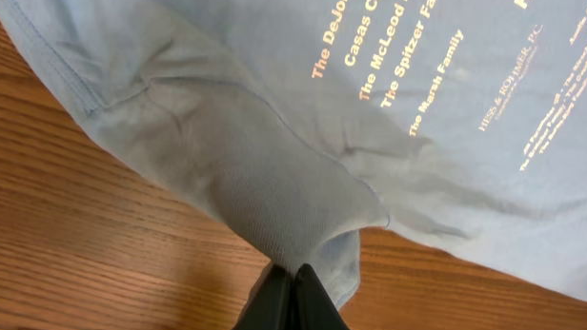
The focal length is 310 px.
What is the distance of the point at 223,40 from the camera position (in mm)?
206

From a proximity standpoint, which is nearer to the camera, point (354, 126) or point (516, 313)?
point (354, 126)

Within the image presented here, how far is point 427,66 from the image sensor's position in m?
0.236

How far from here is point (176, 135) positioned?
0.691ft

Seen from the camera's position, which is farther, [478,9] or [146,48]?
[478,9]

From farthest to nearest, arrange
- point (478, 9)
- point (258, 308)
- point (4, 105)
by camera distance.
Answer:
point (478, 9) → point (4, 105) → point (258, 308)

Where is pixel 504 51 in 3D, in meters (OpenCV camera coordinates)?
(0.168, -0.090, 0.244)

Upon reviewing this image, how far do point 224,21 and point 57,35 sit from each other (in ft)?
0.328

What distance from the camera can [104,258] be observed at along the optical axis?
9.35 inches

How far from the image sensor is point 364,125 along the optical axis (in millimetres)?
240

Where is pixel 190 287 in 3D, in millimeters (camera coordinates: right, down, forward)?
(-87, 103, 259)

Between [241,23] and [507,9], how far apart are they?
0.659ft

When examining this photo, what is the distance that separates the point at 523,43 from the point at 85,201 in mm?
357

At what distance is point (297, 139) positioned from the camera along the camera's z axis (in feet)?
0.763

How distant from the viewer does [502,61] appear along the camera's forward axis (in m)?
0.246

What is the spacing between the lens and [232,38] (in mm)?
206

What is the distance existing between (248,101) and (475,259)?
268 mm

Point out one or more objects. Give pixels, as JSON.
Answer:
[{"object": "sleeve cloth", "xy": [293, 223]}]
